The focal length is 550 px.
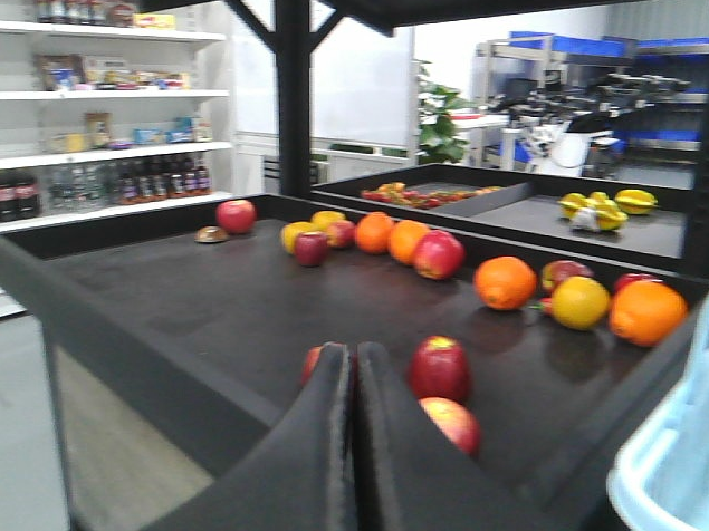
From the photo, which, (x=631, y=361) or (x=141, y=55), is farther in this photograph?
(x=141, y=55)

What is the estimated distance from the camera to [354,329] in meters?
0.852

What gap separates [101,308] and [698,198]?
0.897m

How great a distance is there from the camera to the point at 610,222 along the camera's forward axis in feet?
4.523

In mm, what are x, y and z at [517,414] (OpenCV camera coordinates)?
(184, 168, 633)

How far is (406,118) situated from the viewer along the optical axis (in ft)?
6.714

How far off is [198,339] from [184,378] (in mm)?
237

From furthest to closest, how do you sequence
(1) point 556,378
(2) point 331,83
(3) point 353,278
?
(2) point 331,83, (3) point 353,278, (1) point 556,378

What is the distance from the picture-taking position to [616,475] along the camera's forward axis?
315mm

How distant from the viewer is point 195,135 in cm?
316.9

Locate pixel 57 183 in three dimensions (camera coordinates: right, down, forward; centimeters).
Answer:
(-151.8, -42.1, 283.0)

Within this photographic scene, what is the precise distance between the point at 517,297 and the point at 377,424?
0.851 meters

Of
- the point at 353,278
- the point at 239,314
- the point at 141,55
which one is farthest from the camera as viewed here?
the point at 141,55

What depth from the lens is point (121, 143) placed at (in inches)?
114.54

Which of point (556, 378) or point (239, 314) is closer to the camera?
point (556, 378)

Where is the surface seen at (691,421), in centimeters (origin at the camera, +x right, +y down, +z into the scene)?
(23.4, 10.8, 39.2)

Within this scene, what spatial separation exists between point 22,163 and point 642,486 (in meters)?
2.829

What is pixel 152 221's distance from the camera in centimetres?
135.3

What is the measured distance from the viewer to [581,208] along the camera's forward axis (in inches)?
58.64

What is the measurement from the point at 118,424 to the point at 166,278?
10.84 inches

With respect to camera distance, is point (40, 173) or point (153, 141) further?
point (153, 141)

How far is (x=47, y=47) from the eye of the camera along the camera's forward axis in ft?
8.869

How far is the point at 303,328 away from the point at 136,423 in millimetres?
312
